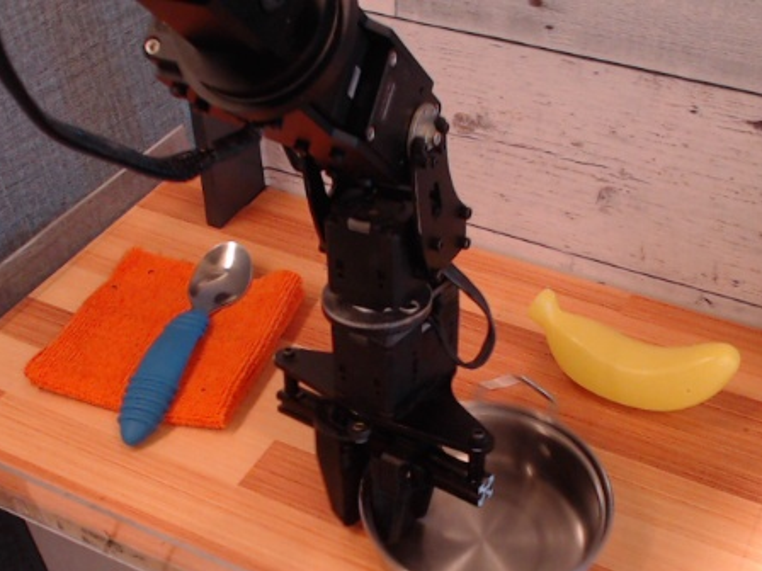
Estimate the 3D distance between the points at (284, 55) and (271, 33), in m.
0.008
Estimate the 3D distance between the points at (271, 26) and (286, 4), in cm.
0.8
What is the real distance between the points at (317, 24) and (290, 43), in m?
0.008
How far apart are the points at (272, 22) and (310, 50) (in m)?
0.013
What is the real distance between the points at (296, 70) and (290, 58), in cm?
0.4
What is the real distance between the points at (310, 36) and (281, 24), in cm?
0.9
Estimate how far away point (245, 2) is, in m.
0.225
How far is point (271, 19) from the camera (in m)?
0.236
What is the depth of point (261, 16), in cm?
23.2
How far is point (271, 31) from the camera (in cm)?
23.7
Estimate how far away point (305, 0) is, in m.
0.247
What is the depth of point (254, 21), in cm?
23.0
